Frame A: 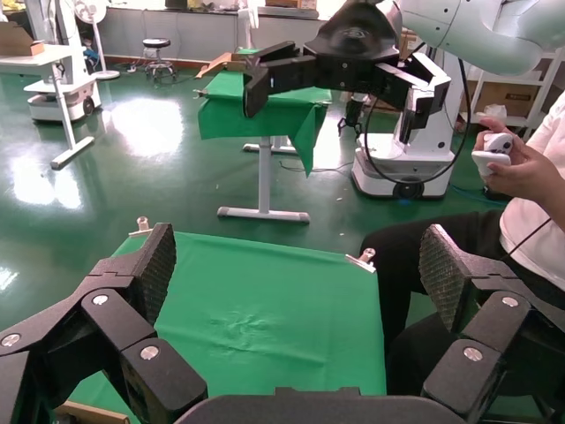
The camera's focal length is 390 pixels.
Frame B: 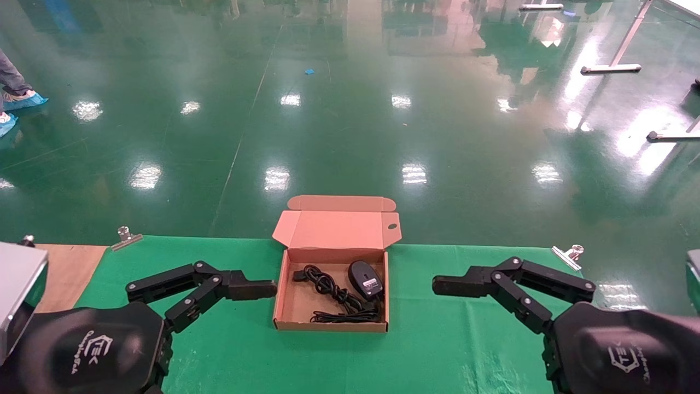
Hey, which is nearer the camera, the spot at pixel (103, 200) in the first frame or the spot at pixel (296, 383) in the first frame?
The spot at pixel (296, 383) in the first frame

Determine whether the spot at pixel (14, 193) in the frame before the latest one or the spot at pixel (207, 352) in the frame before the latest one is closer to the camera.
The spot at pixel (207, 352) in the frame before the latest one

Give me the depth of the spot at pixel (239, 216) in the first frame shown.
2.20 meters

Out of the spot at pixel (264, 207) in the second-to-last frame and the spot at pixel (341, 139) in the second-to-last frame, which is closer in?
The spot at pixel (264, 207) in the second-to-last frame

